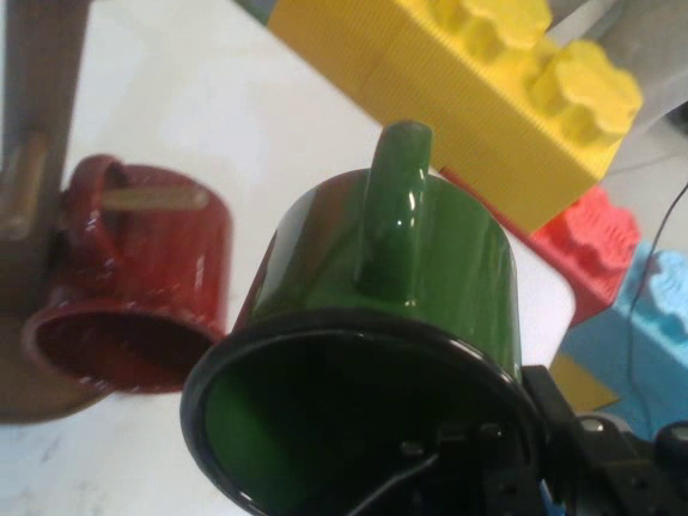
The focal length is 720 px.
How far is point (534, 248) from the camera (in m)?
0.997
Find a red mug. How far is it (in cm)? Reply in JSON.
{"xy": [137, 293], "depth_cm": 32.3}
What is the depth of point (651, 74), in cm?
92.5
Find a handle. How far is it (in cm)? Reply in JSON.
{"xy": [391, 226], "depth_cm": 14.3}
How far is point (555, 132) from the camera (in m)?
0.865
